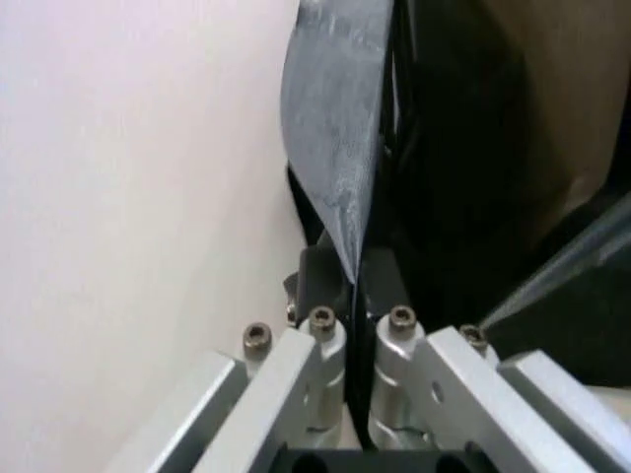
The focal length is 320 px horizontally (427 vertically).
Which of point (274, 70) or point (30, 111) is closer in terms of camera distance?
point (30, 111)

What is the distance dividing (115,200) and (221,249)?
7.8 centimetres

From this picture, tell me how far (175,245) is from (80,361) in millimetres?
85

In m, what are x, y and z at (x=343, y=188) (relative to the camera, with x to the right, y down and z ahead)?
(0.010, -0.013, 0.113)

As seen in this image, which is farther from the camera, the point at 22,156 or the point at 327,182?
the point at 22,156

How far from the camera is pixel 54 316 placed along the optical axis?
0.688 feet

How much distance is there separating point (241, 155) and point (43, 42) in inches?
5.18

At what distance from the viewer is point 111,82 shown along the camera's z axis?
0.214 meters

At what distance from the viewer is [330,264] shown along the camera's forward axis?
0.114 metres

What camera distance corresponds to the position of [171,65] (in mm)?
230

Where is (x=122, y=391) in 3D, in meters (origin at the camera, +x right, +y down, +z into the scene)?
(-0.141, 0.085, 0.233)

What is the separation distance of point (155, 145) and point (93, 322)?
10.3 cm

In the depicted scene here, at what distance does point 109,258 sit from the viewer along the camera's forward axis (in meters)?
0.222

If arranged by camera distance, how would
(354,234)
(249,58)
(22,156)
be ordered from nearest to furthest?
1. (354,234)
2. (22,156)
3. (249,58)

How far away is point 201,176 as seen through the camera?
248mm

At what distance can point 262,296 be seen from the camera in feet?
0.922

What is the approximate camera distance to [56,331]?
21.1cm

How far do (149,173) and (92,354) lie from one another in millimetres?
103

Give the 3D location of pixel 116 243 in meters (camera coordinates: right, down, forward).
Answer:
(-0.139, 0.003, 0.223)

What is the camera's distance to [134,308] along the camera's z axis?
0.232m

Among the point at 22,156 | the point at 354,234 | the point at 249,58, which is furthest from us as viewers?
the point at 249,58

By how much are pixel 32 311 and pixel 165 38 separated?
16.3cm

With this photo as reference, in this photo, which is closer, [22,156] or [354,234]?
[354,234]
